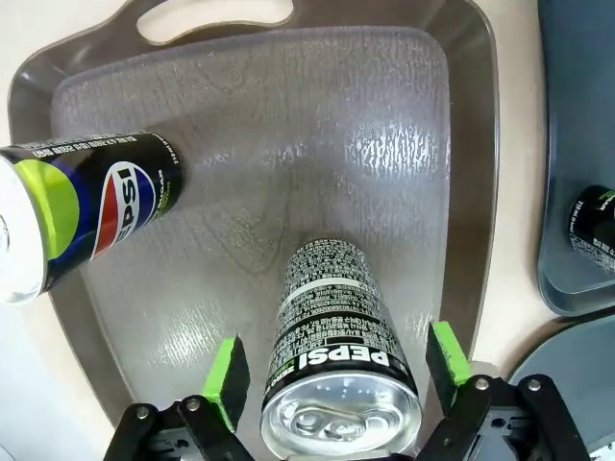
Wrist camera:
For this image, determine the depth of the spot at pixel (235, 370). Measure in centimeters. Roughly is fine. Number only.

12

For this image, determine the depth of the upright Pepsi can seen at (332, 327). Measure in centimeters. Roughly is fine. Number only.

11

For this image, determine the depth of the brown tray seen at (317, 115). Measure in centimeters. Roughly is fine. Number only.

18

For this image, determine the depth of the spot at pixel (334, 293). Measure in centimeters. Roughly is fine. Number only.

14

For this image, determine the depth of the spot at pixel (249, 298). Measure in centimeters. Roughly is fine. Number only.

22

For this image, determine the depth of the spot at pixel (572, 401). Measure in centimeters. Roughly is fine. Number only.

30

